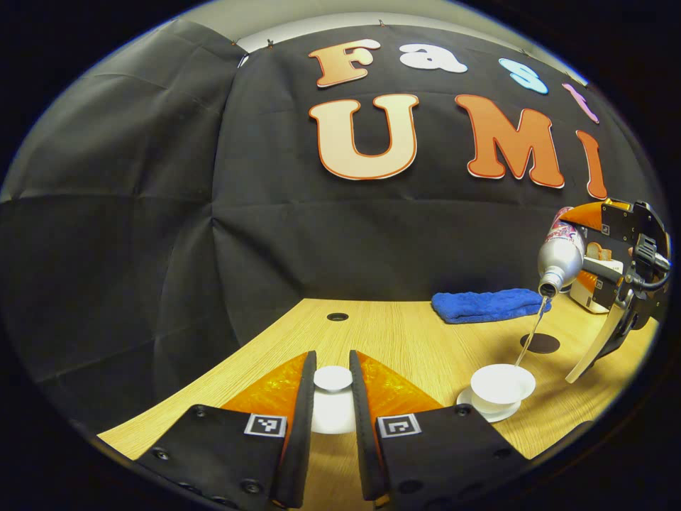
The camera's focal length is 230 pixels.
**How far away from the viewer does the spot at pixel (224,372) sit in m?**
About 0.281 m

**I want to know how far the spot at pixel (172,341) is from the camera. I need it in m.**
About 0.412 m

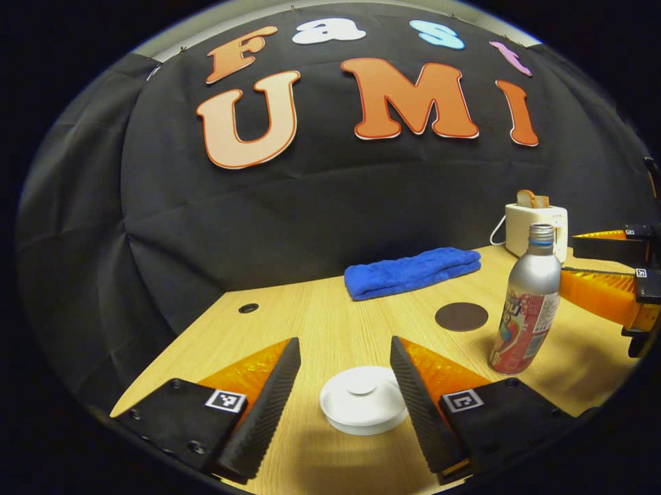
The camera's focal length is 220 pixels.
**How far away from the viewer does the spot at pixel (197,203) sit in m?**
About 0.564 m

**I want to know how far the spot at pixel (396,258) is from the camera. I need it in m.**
About 0.639 m

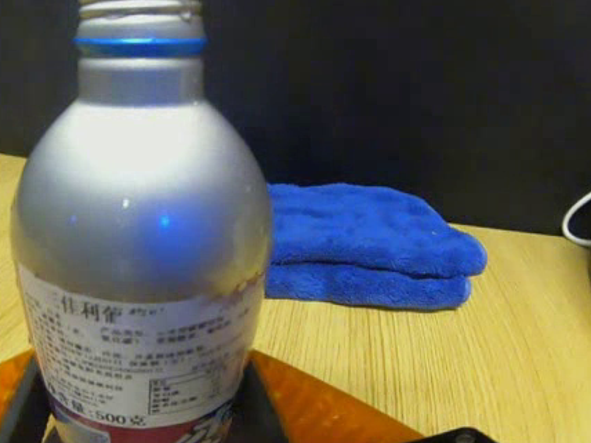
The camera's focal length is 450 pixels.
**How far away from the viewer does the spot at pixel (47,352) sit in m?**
About 0.089 m

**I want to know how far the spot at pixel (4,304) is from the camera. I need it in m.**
About 0.216 m

